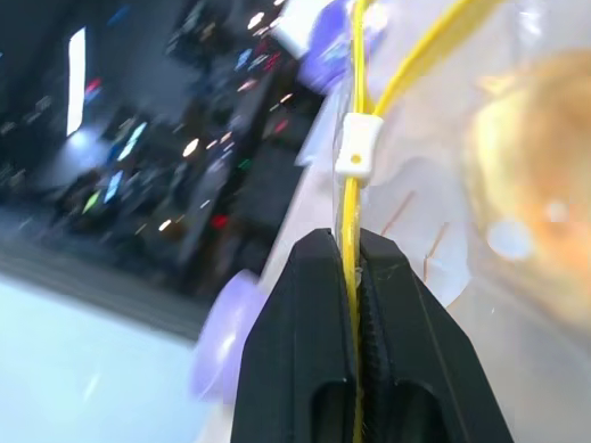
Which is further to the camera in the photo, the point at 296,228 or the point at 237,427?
the point at 296,228

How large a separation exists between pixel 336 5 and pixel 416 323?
548mm

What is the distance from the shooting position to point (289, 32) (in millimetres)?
608

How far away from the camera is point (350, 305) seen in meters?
0.072

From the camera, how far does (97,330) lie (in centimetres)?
68.5

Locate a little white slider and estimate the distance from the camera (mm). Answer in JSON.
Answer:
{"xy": [353, 148], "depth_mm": 83}

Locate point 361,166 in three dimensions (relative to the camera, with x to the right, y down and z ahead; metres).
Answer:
(0.012, -0.010, 0.082)

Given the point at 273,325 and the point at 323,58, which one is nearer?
the point at 273,325

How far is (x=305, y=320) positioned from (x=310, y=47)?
567mm

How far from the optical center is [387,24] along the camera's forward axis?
20.73 inches

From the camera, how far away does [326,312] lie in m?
0.066

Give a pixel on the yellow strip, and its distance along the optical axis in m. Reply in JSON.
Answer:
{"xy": [355, 227], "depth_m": 0.080}

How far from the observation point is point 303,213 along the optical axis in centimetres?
52.5

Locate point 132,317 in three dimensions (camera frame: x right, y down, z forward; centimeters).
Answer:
(-25.3, 14.8, 70.3)

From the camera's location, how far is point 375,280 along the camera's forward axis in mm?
73

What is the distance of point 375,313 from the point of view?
67mm

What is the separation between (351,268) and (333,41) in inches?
20.56
